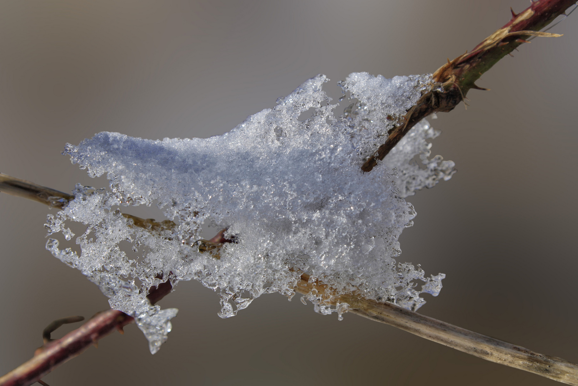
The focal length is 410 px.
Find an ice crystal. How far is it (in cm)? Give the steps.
Location: (260, 203)
Edge pixels: (49, 246), (451, 168)
Size in the image = sqrt((451 - 49)^2 + (246 - 168)^2) = 409 px
Actual size ≈ 7.8 cm
Depth = focal length * actual size / size in the image = 410 * 7.8 / 409 = 7.8 cm
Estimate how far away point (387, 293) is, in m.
0.082
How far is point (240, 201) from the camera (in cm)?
7.7
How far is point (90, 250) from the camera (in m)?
0.079
